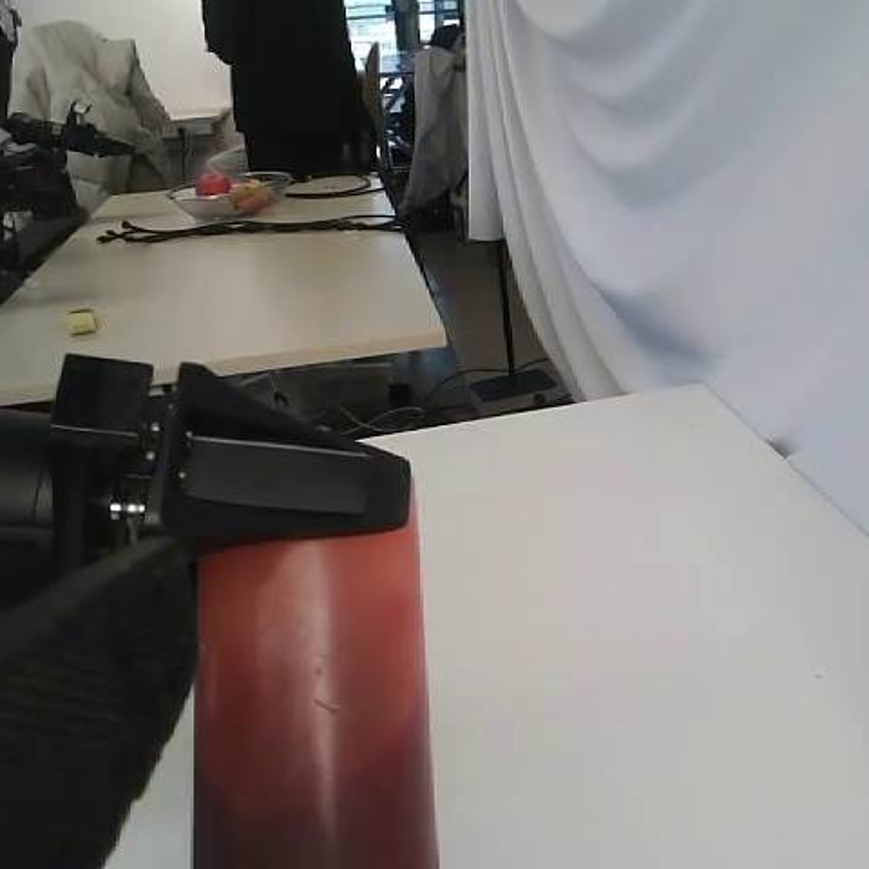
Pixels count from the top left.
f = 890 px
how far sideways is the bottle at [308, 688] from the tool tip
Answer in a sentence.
It comes to 6.4 cm to the left.

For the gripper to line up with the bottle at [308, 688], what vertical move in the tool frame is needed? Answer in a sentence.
I'd say 8.4 cm down.

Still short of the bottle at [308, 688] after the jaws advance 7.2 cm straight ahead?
Yes.

